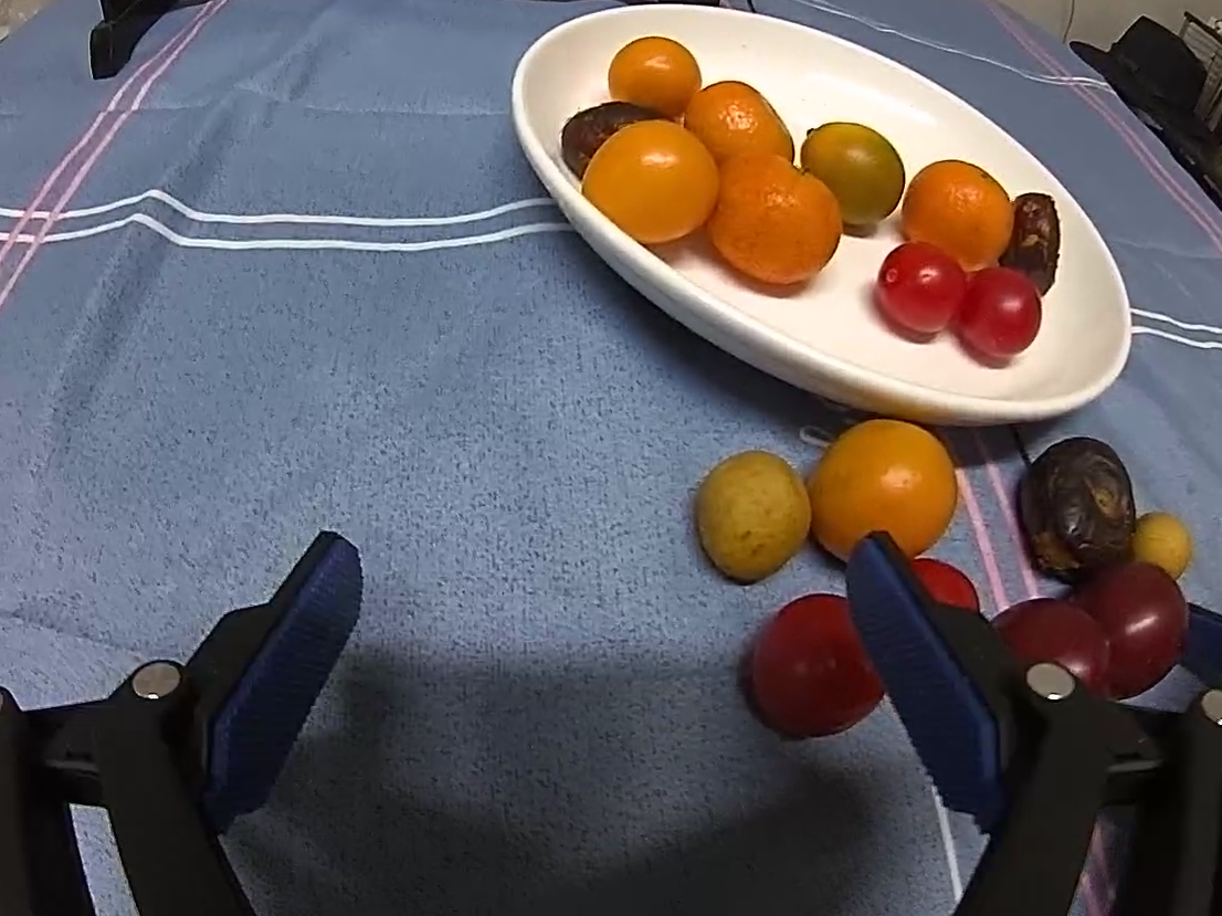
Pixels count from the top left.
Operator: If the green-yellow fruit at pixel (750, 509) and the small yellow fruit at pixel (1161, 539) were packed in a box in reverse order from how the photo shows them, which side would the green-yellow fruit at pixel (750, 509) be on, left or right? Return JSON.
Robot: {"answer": "right"}
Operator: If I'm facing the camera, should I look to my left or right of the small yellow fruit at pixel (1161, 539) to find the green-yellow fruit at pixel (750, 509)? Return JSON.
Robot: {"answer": "right"}
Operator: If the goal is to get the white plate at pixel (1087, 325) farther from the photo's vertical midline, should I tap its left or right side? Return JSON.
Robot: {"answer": "left"}
